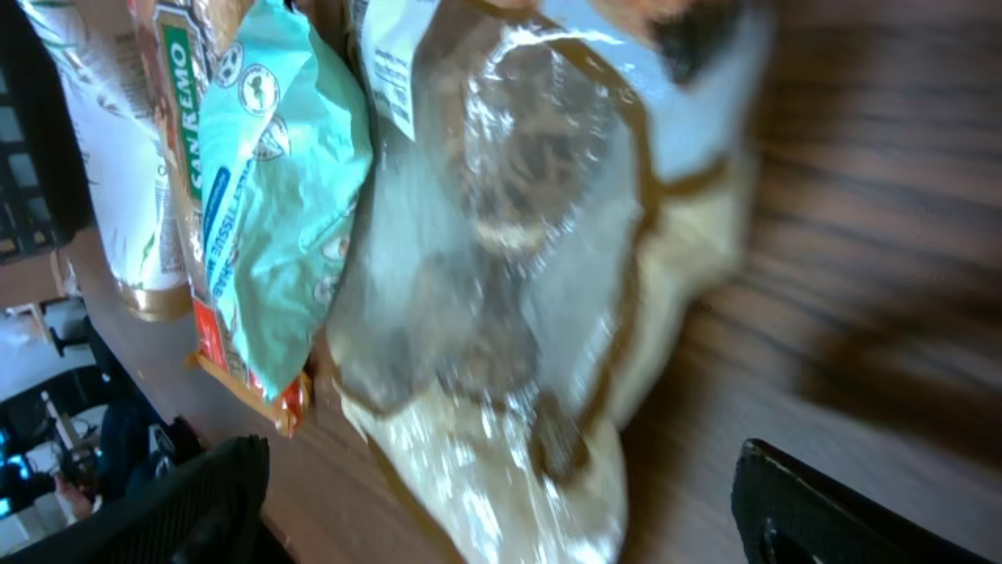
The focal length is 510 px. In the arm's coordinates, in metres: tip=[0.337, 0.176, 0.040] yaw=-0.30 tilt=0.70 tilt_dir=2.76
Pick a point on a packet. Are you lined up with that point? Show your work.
Packet: at (517, 321)
Where the gripper would land if lowered straight down: (560, 413)
Gap right in the image ≈ -0.015 m
Gap up in the image ≈ 0.016 m
Image right, in the arm's axes = (cos(yaw), sin(yaw)) = (cos(-0.30), sin(-0.30)) = (0.955, -0.296)
Image up, in the arm's axes = (-sin(yaw), cos(yaw)) = (0.296, 0.955)
Move = gap right × image right + gap up × image up = -0.015 × (0.955, -0.296) + 0.016 × (0.296, 0.955) = (-0.010, 0.020) m
Goal = tip + move = (0.337, 0.176) + (-0.010, 0.020) = (0.327, 0.196) m
Distance to move = √((-0.010)² + 0.020²) = 0.022 m
Lined up (within 0.02 m)? 0.022 ≥ 0.02, so no
